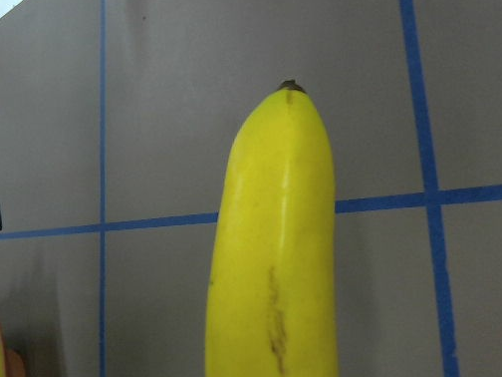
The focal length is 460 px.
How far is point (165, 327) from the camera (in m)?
0.486
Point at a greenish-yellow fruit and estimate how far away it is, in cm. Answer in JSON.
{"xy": [271, 327], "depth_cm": 13.8}
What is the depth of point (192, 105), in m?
0.488
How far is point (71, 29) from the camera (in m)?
0.668
